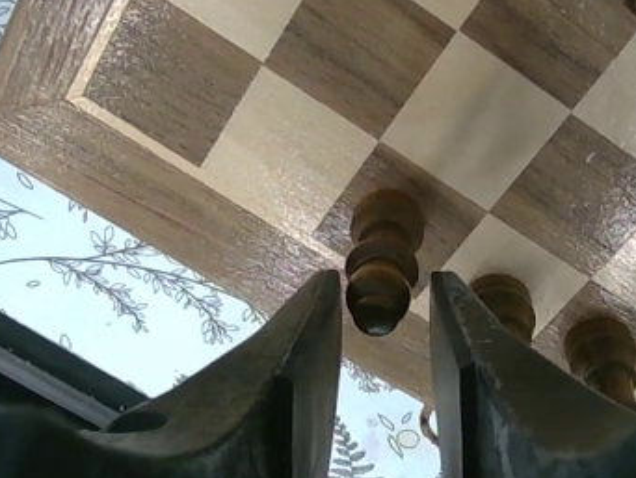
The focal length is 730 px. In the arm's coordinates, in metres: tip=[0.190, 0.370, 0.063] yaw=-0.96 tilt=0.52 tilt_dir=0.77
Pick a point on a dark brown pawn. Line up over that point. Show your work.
Dark brown pawn: at (387, 218)
Spot straight below the gripper: (380, 292)
Error right in the picture ≈ 0.000 m
Error up in the picture ≈ 0.009 m
Picture right, in the arm's axes = (cos(yaw), sin(yaw)) = (cos(-0.96), sin(-0.96)) = (0.574, -0.819)
Picture up, in the arm's axes = (-sin(yaw), cos(yaw)) = (0.819, 0.574)
Move = error right · picture right + error up · picture up = 0.000 · (0.574, -0.819) + 0.009 · (0.819, 0.574) = (0.007, 0.005) m
New position = tip + move = (0.190, 0.370) + (0.007, 0.005) = (0.197, 0.375) m
Length of the move = √(0.007² + 0.005²) = 0.009 m
Already lined up (within 0.02 m)? 0.009 < 0.02, so yes
